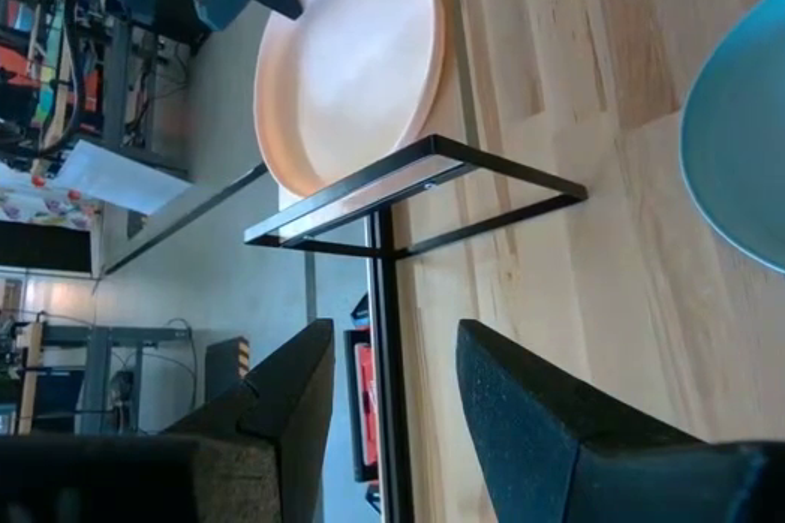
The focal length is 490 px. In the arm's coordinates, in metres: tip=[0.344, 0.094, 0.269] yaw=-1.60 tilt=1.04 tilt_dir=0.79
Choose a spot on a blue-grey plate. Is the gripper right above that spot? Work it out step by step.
Blue-grey plate: at (760, 110)
Going straight down, the gripper lands at: (755, 371)
Gap right in the image ≈ 0.033 m
Gap up in the image ≈ 0.151 m
Image right, in the arm's axes = (cos(yaw), sin(yaw)) = (cos(-1.60), sin(-1.60)) = (-0.029, -1.000)
Image up, in the arm's axes = (-sin(yaw), cos(yaw)) = (1.000, -0.029)
Move = gap right × image right + gap up × image up = 0.033 × (-0.029, -1.000) + 0.151 × (1.000, -0.029) = (0.150, -0.037) m
New position = tip + move = (0.344, 0.094) + (0.150, -0.037) = (0.494, 0.057) m
Distance to move = √(0.150² + (-0.037)²) = 0.154 m
Lined up (within 0.02 m)? 0.154 ≥ 0.02, so no
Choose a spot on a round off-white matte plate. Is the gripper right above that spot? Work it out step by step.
Round off-white matte plate: at (349, 60)
Going straight down, the gripper lands at: (755, 371)
Gap right in the image ≈ -0.164 m
Gap up in the image ≈ 0.228 m
Image right, in the arm's axes = (cos(yaw), sin(yaw)) = (cos(-1.60), sin(-1.60)) = (-0.029, -1.000)
Image up, in the arm's axes = (-sin(yaw), cos(yaw)) = (1.000, -0.029)
Move = gap right × image right + gap up × image up = -0.164 × (-0.029, -1.000) + 0.228 × (1.000, -0.029) = (0.233, 0.157) m
New position = tip + move = (0.344, 0.094) + (0.233, 0.157) = (0.577, 0.251) m
Distance to move = √(0.233² + 0.157²) = 0.281 m
Lined up (within 0.02 m)? 0.281 ≥ 0.02, so no
